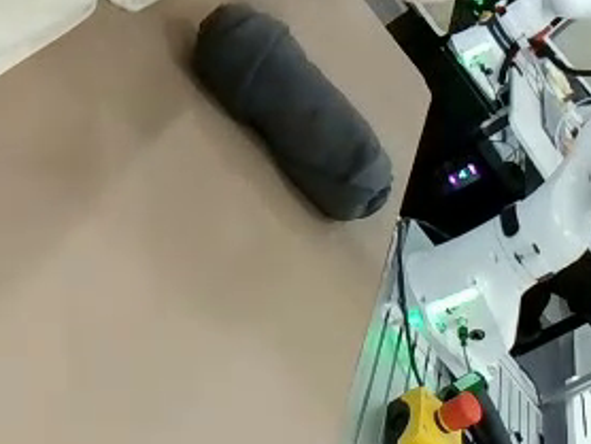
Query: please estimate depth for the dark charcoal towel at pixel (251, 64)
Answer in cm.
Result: 58 cm.
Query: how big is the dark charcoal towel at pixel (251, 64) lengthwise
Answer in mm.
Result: 210 mm.
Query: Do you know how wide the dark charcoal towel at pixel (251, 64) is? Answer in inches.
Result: 3 in.
